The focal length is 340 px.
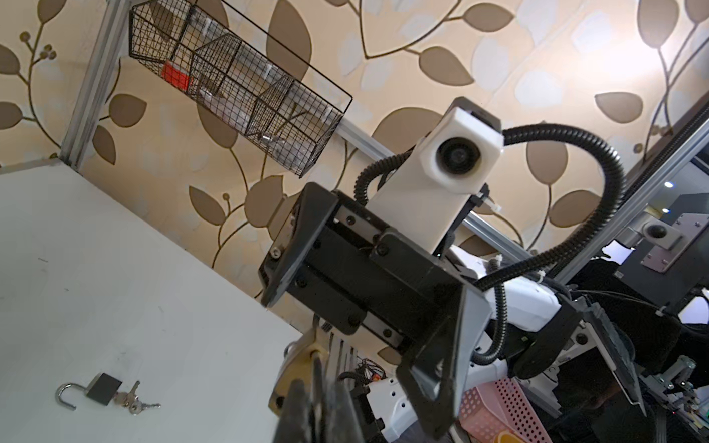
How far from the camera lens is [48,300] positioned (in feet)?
1.485

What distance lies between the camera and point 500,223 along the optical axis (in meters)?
0.735

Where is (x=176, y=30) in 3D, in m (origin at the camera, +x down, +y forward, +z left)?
(-0.359, 0.629, 0.359)

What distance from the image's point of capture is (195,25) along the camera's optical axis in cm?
62.1

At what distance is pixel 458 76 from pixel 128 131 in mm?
730

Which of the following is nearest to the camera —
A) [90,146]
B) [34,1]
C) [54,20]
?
[34,1]

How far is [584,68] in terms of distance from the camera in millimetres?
643

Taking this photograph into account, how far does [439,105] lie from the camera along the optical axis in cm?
67.2

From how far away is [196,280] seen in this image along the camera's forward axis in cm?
67.1

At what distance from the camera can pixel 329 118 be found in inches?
25.99

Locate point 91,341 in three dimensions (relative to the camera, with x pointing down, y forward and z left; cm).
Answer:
(16.2, 45.1, 38.2)

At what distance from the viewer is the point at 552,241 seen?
2.429 feet

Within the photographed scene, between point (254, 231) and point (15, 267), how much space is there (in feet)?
1.398

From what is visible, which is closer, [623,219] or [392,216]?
[392,216]

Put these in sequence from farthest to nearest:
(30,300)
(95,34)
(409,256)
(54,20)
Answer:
(95,34)
(54,20)
(30,300)
(409,256)

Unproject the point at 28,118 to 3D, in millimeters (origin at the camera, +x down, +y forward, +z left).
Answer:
(-191, 589, 642)

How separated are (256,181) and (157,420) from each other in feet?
1.514

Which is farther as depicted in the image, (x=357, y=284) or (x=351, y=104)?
(x=351, y=104)

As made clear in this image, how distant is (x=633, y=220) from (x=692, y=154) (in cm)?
13.3

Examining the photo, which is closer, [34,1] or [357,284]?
[357,284]

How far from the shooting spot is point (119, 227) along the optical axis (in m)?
0.645

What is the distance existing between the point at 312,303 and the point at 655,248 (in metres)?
0.792

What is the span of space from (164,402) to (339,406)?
0.501 meters
